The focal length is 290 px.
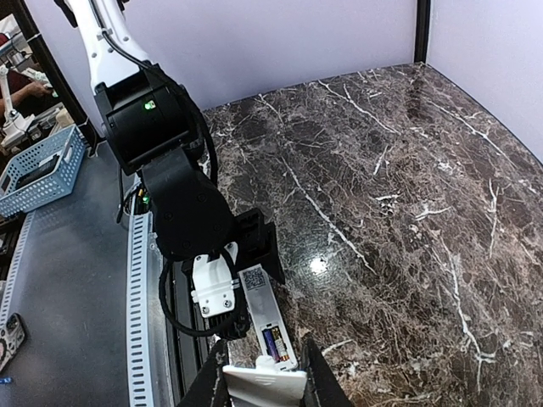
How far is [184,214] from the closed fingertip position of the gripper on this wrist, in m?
0.128

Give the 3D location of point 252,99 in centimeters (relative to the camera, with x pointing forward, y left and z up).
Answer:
(70.3, 2.8, 26.4)

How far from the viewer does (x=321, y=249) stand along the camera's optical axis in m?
0.409

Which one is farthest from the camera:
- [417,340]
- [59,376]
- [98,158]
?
[98,158]

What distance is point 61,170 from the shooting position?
58.1cm

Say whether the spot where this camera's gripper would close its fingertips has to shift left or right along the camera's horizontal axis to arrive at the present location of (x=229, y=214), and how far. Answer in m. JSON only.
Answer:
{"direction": "left", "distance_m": 0.026}

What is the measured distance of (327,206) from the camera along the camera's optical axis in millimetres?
455

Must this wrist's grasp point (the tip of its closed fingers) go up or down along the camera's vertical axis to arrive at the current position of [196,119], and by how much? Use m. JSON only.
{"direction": "up", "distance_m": 0.129}

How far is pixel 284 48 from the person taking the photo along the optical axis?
0.676 m

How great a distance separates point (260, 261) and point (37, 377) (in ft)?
1.481

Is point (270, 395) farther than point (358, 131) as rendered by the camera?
No

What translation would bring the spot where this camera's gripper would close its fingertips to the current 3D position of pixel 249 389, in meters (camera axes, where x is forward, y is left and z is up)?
(-0.019, 0.004, -0.004)

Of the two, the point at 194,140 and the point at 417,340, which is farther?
the point at 417,340

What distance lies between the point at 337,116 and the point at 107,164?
0.561 metres

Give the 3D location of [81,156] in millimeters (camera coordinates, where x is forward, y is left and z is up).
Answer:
(686, 503, 132)

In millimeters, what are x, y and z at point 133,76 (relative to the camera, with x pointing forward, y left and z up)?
(223, 115, 113)

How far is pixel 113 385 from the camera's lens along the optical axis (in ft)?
1.050

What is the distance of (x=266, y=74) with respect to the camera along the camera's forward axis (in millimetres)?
718

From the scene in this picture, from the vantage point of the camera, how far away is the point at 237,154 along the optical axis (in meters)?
0.574

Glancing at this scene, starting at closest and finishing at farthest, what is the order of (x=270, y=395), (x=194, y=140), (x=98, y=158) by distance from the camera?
(x=270, y=395) < (x=194, y=140) < (x=98, y=158)

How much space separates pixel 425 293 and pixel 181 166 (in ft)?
1.114

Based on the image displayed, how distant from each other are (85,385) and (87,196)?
0.419 meters

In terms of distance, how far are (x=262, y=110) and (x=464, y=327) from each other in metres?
0.591

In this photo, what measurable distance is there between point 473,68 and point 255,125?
592 mm

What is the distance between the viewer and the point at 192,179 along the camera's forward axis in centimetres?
19.3

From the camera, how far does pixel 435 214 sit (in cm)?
40.4

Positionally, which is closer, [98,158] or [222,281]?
[222,281]
